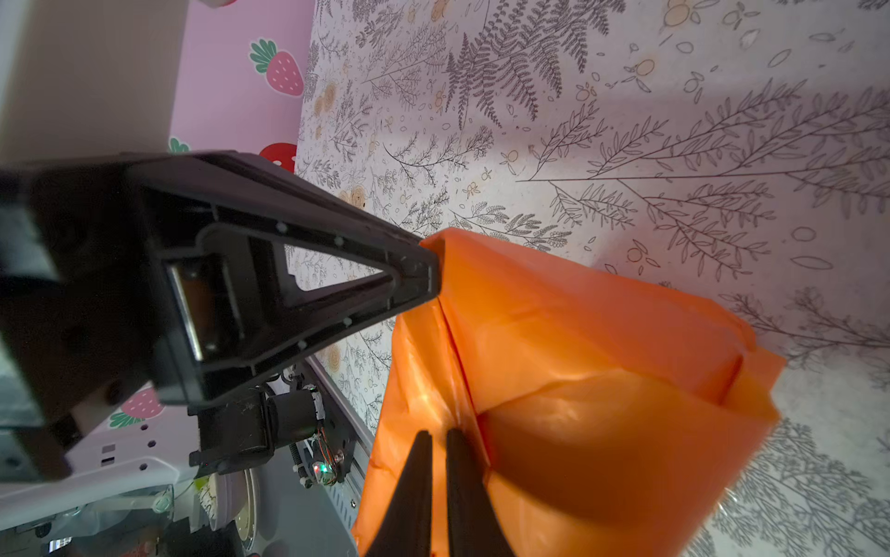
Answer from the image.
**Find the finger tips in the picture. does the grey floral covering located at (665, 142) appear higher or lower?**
In the picture, the grey floral covering located at (665, 142) appears higher than the finger tips.

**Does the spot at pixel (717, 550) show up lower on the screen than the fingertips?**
Yes.

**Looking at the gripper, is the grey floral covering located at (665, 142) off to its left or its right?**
To bring the tool in line with the grey floral covering located at (665, 142), nudge it right.

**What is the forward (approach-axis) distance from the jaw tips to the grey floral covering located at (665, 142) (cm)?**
The forward offset of the grey floral covering located at (665, 142) from the gripper's fingertips along the gripper's pointing direction is 11.8 cm.

